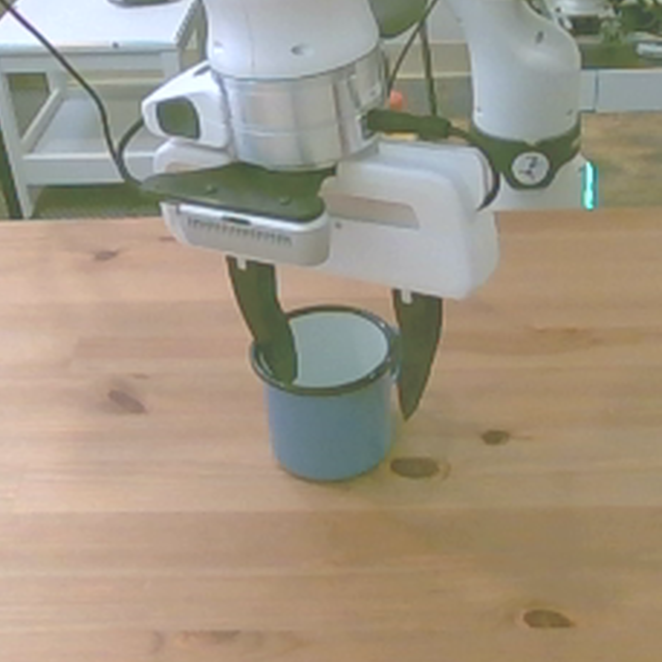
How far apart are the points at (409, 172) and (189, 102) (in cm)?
12.2
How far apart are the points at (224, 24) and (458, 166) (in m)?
0.132
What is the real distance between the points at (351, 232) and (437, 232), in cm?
5.3
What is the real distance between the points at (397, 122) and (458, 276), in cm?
8.4
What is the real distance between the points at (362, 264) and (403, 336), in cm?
5.2
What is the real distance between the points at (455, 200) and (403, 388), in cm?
14.8
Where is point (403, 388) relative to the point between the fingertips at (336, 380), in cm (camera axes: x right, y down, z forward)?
4.0, 0.3, -2.9
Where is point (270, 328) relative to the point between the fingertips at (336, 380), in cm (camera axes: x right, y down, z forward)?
-4.1, -3.2, -0.5
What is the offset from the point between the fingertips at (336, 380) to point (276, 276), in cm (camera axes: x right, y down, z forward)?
-3.6, -6.4, -1.2
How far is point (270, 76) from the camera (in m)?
0.533
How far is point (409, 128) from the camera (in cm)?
55.5
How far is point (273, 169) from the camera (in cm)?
58.2
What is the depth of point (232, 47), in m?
0.536
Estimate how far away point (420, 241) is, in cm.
57.2
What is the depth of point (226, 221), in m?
0.636
